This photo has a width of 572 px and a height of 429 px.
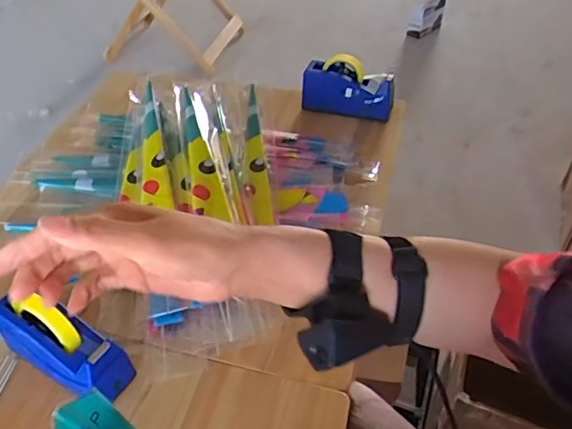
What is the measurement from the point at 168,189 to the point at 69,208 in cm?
21.4

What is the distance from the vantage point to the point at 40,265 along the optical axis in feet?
1.171

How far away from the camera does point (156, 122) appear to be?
1148mm

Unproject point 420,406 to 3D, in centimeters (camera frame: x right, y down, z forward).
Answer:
(30.7, 44.1, 124.0)

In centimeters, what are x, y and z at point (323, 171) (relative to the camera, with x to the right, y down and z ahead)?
(7.5, -8.7, 107.8)

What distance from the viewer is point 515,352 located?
0.404m

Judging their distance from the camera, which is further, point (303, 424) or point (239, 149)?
point (239, 149)

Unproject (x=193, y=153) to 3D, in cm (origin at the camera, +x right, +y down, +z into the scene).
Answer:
(-18.1, -12.0, 102.5)

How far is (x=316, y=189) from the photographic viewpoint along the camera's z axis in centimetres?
103.3

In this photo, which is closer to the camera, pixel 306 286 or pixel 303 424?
pixel 306 286

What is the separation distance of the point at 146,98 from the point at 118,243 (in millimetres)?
986

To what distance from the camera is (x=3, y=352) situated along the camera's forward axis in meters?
0.793

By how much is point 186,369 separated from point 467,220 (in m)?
1.320

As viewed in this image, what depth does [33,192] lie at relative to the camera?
1029mm

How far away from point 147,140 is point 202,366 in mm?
505

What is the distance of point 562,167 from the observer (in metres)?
1.845

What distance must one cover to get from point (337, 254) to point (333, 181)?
68.7 centimetres

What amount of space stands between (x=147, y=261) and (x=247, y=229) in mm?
72

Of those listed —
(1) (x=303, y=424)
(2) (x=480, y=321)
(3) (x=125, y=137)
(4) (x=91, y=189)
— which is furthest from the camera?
(3) (x=125, y=137)

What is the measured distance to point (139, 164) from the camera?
1.045 meters

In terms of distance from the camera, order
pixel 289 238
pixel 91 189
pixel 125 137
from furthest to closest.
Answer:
pixel 125 137 > pixel 91 189 > pixel 289 238

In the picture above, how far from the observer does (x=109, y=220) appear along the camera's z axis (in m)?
0.318

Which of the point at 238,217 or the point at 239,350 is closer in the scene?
the point at 239,350
